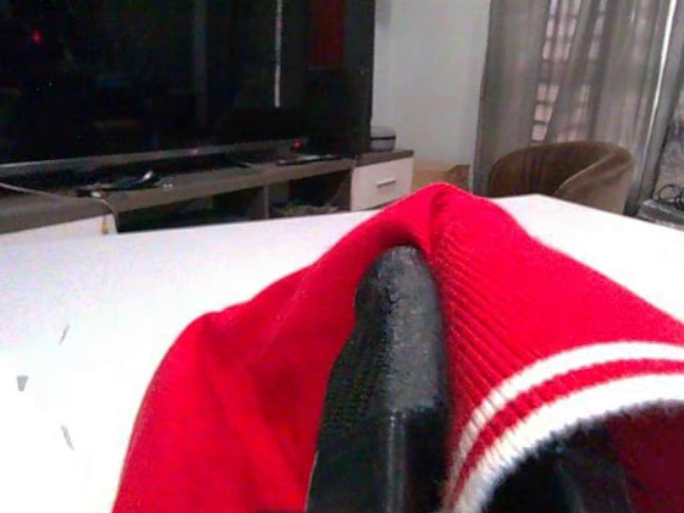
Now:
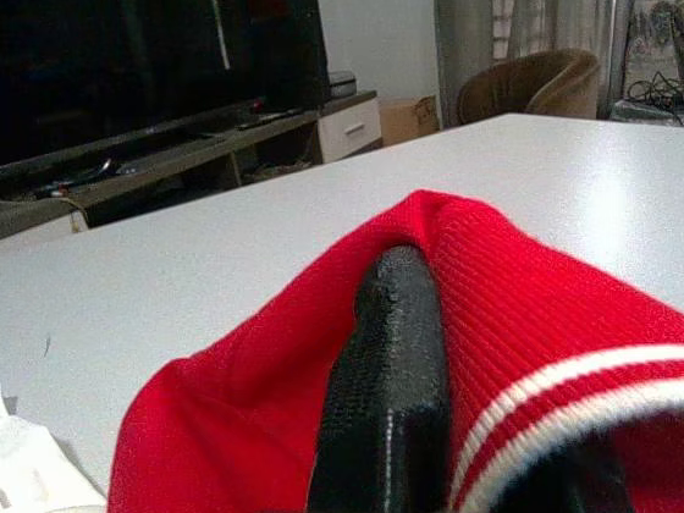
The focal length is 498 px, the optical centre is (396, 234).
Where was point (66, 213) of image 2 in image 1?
[100, 214]
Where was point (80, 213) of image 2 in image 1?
[112, 216]
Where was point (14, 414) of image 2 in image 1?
[23, 391]
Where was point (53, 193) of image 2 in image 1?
[92, 193]
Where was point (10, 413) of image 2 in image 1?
[20, 389]
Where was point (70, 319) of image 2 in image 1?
[88, 313]
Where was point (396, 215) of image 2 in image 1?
on the gripper
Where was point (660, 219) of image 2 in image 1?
hidden
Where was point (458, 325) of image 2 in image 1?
on the gripper
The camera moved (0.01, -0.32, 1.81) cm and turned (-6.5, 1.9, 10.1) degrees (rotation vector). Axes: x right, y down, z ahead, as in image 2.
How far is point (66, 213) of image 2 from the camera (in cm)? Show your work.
Match in image 1: (100, 214)
Lens distortion: small
With the camera's turn undone = (100, 214) rotated by (6.5, -1.9, -10.1) degrees = (72, 212)
Parallax in x = 72 - 66 = 6 px, too small to triangulate
Depth by eye ≈ 122.6 cm
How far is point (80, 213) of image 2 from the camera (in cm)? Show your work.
Match in image 1: (112, 216)
Lens distortion: small
With the camera's turn undone = (112, 216) rotated by (6.5, -1.9, -10.1) degrees = (85, 211)
Parallax in x = 85 - 80 = 5 px, too small to triangulate
Depth by eye ≈ 125.3 cm
